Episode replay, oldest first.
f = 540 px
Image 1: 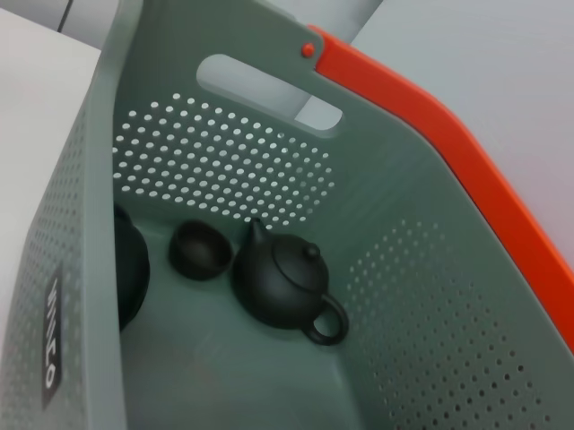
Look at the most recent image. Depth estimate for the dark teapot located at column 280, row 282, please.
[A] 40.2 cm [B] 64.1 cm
A
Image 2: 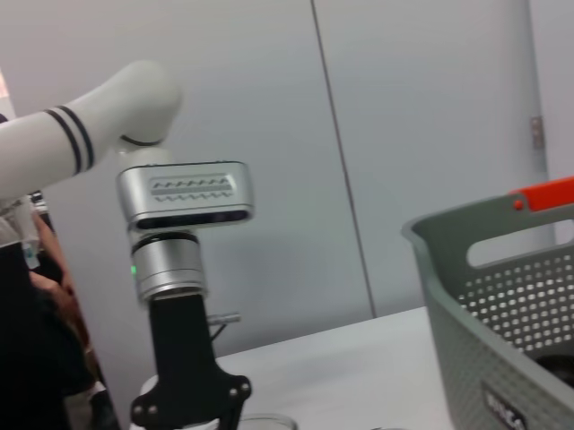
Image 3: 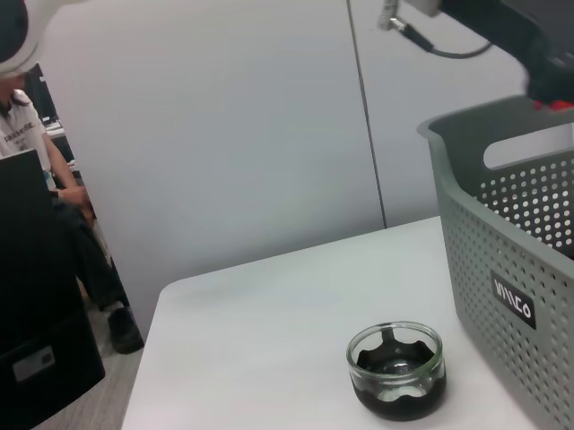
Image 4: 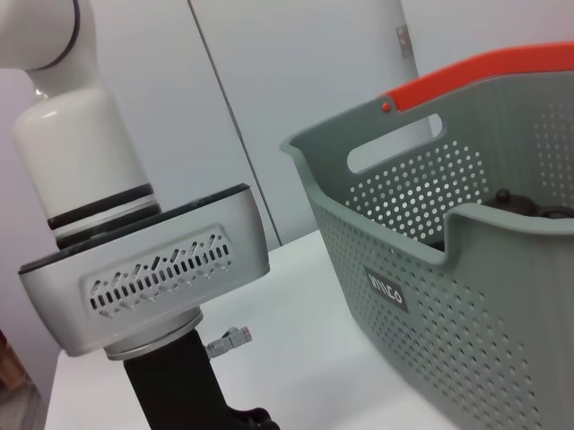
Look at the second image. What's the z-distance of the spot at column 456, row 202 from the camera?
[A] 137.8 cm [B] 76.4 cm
B
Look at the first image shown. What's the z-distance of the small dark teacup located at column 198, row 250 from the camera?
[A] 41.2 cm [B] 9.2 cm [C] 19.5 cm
A
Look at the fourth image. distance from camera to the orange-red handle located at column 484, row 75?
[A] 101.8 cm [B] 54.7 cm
B
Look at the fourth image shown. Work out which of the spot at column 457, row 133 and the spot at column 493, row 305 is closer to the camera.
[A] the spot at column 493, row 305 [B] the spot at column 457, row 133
A
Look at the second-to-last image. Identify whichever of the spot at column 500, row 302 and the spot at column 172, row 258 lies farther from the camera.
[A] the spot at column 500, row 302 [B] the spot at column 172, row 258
B
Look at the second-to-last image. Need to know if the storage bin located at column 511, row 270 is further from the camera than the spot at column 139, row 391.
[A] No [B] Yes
A
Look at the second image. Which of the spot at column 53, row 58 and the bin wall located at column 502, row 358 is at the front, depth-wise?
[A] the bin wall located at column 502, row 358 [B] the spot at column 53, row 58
A
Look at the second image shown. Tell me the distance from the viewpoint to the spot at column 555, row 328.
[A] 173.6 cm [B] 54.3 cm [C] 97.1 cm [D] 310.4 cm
B
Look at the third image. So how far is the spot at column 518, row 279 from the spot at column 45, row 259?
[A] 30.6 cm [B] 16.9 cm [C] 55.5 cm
C
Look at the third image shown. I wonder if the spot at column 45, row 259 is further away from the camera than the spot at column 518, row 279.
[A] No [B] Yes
B
